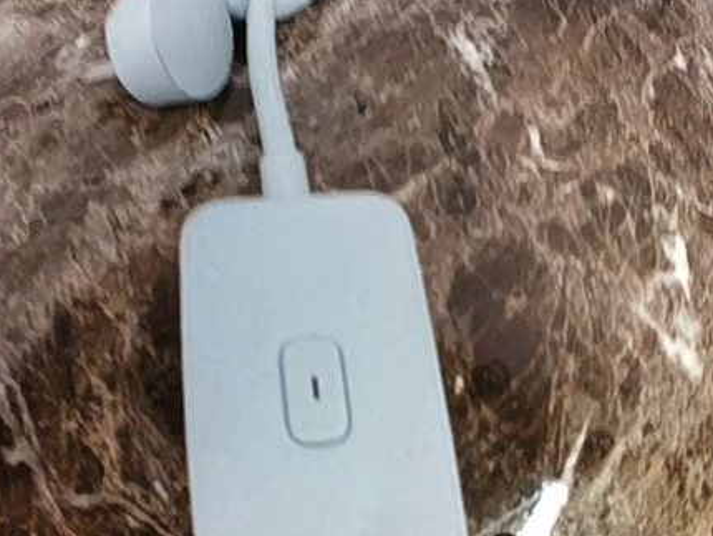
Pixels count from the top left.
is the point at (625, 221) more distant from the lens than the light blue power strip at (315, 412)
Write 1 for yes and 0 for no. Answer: 1
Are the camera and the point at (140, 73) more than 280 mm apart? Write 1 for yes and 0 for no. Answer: 0
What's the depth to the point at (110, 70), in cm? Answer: Approx. 15.0 cm.
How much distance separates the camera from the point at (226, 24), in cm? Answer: Approx. 14.5 cm.
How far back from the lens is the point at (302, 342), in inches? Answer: Approx. 3.7 in.
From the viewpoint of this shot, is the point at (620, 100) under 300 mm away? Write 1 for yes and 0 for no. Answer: 1
